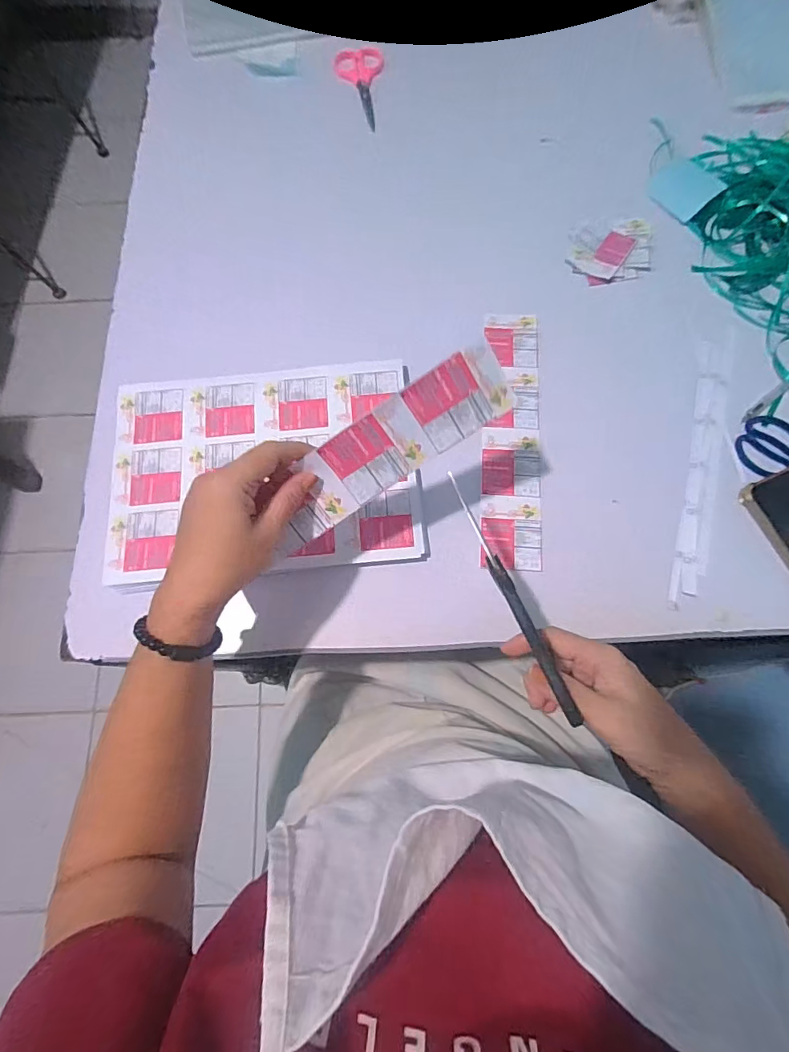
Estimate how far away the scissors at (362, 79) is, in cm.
63.1
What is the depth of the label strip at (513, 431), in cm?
48.3
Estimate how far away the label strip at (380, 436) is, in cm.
34.7
